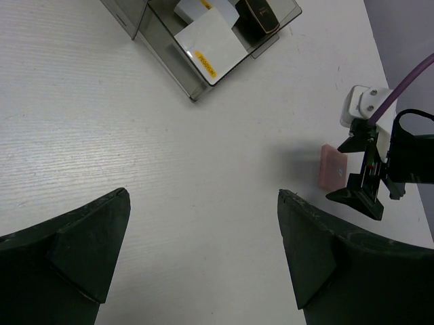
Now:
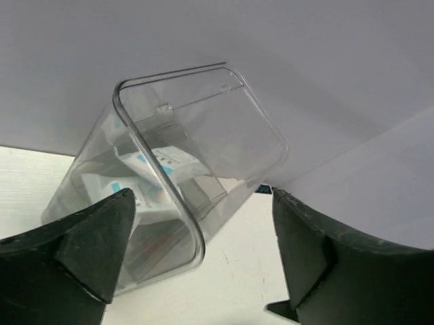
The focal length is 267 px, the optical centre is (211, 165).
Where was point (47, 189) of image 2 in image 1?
out of view
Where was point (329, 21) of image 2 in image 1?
out of view
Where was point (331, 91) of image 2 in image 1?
out of view
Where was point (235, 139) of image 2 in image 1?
out of view
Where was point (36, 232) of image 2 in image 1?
on the gripper
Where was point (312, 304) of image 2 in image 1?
on the gripper
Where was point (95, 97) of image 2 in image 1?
out of view
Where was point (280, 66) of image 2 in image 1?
out of view
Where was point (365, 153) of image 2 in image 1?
out of view
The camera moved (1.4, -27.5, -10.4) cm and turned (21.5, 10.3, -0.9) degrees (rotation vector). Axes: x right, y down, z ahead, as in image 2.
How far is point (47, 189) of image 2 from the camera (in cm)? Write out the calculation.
In image 1: out of view, so can't triangulate
Depth by eye: about 46.9 cm
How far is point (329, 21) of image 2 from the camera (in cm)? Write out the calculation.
In image 1: out of view, so can't triangulate
Depth by eye: about 37.5 cm
